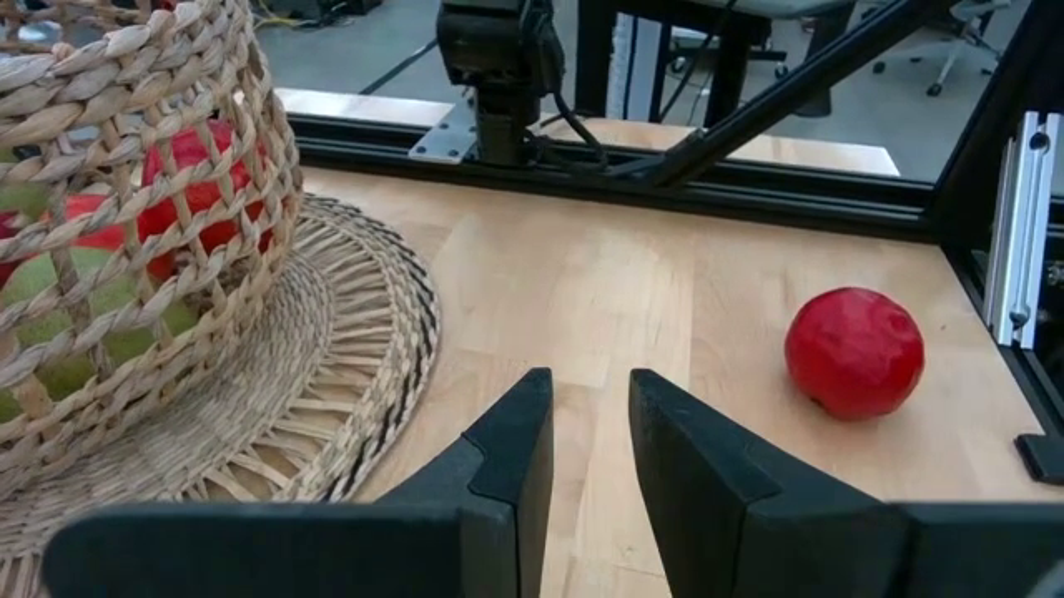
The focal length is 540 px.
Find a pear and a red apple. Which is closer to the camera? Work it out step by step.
Pear: at (64, 374), depth ≈ 19.3 cm
Red apple: at (855, 341), depth ≈ 26.2 cm
Depths: 19.3 < 26.2
Answer: pear
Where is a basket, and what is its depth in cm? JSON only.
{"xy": [145, 88], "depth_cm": 18.1}
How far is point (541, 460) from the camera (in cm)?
8.1
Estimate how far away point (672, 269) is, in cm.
38.5
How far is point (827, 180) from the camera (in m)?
0.448
